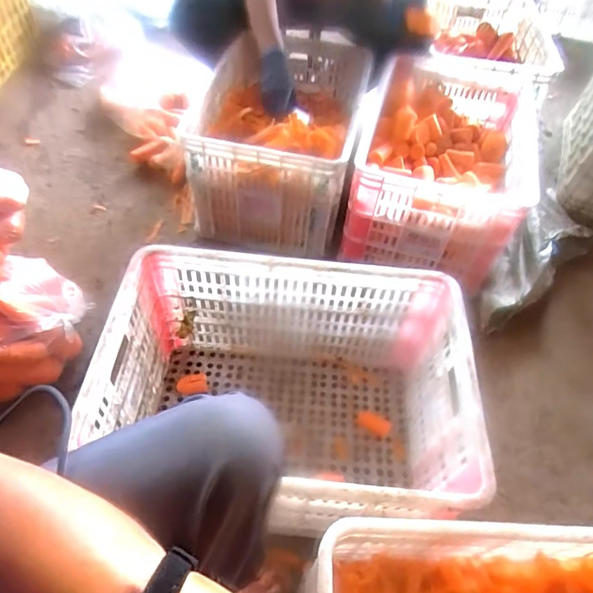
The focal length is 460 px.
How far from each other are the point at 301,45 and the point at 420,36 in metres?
0.427

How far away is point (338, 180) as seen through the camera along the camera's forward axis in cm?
92.4

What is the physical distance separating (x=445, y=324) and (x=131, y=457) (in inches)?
20.17

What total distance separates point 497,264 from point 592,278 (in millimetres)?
278

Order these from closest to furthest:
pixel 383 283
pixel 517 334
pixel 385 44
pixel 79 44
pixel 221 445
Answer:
pixel 221 445 → pixel 383 283 → pixel 517 334 → pixel 385 44 → pixel 79 44

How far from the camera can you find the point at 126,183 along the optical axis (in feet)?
4.253

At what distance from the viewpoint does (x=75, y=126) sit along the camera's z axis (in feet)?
4.209

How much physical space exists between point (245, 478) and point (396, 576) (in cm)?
32.5

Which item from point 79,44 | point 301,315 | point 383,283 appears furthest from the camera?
point 79,44

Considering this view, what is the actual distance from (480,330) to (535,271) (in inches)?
7.91

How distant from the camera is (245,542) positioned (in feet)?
1.201

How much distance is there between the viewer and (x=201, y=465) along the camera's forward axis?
0.359 meters

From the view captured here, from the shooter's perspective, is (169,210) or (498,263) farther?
(169,210)

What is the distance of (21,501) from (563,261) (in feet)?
4.141

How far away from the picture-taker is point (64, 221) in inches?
45.67

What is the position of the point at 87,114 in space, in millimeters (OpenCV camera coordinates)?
(-580, -506, 1284)

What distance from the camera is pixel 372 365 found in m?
0.929

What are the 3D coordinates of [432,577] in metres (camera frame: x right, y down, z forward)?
(0.164, 0.341, 0.559)

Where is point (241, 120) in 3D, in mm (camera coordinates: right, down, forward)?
(-134, -430, 1128)

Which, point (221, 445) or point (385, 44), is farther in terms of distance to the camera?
point (385, 44)

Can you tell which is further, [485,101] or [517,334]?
[485,101]

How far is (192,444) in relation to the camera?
0.374 metres

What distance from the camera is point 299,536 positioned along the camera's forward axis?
729 mm
